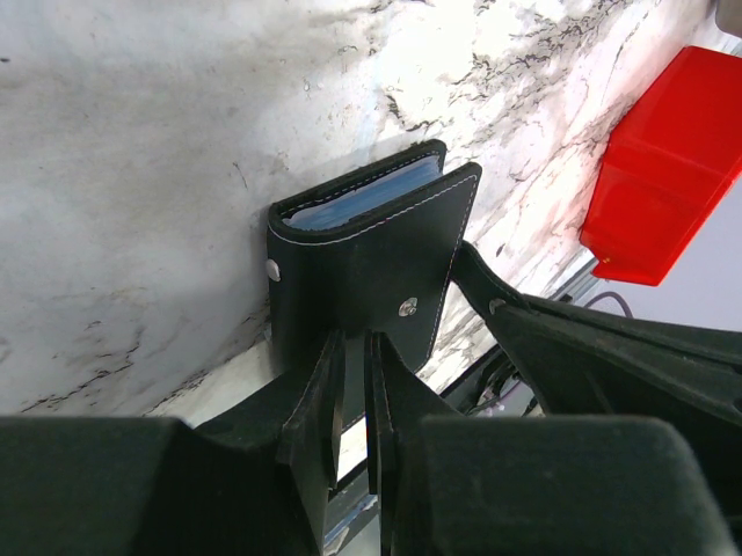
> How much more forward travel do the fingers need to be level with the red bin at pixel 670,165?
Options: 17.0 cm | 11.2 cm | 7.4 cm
17.0 cm
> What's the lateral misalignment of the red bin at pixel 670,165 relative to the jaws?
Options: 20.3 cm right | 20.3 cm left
20.3 cm right
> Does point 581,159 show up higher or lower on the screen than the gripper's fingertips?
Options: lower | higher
higher
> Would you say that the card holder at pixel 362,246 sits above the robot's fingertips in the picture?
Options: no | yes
yes
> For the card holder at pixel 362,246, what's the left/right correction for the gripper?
0.3 cm right
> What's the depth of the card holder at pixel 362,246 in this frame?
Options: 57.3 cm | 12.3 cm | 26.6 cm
12.3 cm
